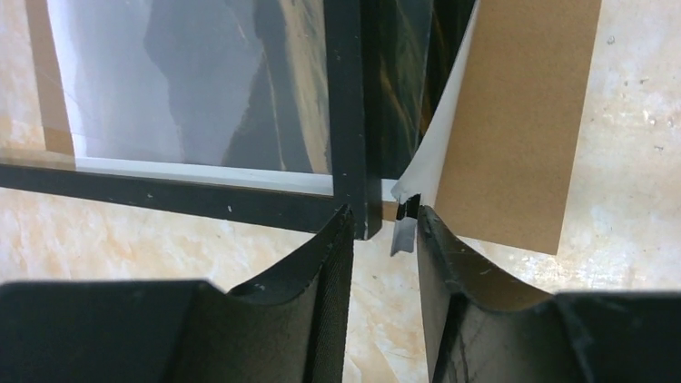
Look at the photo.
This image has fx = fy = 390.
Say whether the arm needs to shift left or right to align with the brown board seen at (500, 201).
right

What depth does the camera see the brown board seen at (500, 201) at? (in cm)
20.1 centimeters

